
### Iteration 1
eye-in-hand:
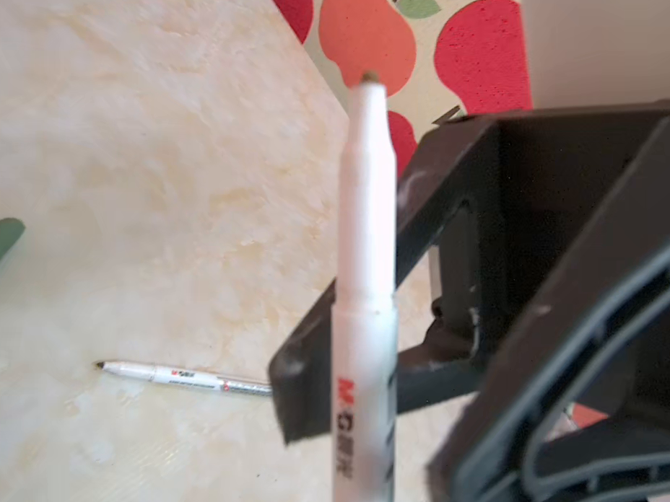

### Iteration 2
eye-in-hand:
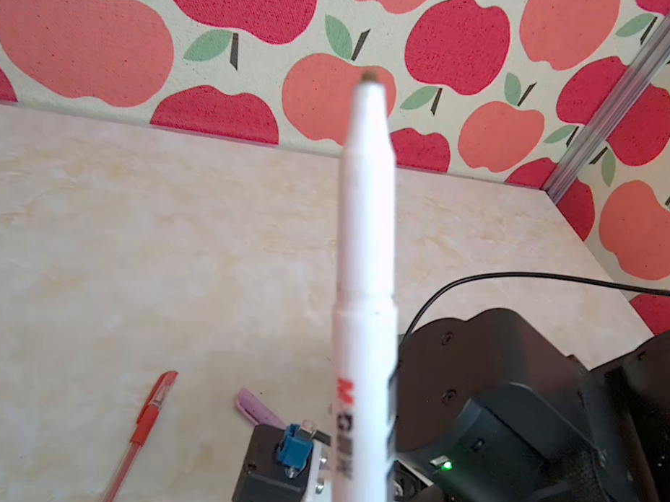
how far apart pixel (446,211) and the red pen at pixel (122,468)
23.3in.
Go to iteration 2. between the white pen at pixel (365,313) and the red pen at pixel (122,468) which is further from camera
The red pen.
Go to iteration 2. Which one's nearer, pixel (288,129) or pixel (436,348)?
Pixel (436,348).
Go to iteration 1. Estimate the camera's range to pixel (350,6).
29.9in.
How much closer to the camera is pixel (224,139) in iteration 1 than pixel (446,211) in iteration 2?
12.0in.
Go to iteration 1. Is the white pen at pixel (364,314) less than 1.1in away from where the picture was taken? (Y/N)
N.
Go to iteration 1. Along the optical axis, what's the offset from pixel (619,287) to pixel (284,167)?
18.5in.
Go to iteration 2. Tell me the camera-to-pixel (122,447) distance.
14.8in.
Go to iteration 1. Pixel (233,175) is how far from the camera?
18.5in.
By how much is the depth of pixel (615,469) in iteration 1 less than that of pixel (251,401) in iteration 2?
13.8in.
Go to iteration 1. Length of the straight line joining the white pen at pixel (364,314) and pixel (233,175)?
16.5in.
